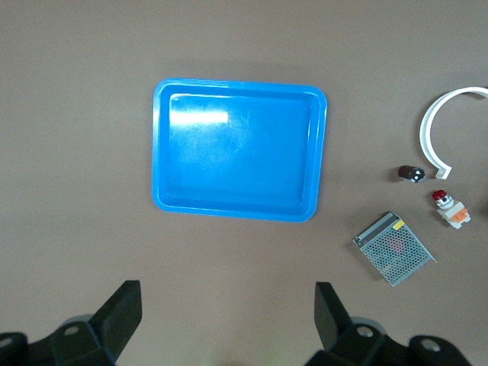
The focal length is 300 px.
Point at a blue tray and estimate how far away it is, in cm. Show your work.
Location: (238, 145)
Edges: (153, 142), (321, 155)
Apparent size = √((321 - 153)² + (155 - 142)²) = 169 px
Physical size ≈ 33.3 cm
Depth = focal length · physical size / apparent size = 300 · 33.3 / 169 = 59.1 cm
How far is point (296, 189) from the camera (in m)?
0.613
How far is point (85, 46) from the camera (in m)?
0.591
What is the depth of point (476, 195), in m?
0.599
